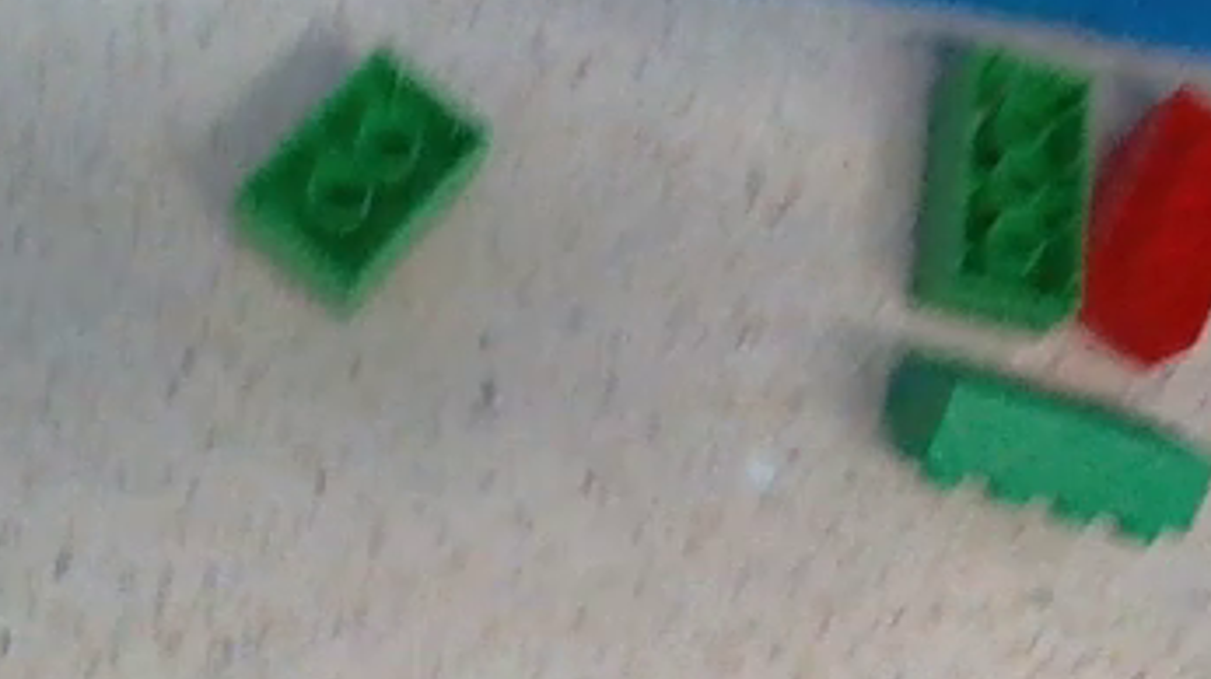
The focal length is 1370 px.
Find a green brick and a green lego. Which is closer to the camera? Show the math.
Green brick: at (1013, 166), depth ≈ 32.4 cm
Green lego: at (383, 155), depth ≈ 29.2 cm
Compare the depths: 29.2 < 32.4
Closer to the camera: green lego
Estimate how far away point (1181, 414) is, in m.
0.34
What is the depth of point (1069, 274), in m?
0.31
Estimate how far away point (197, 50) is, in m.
0.31
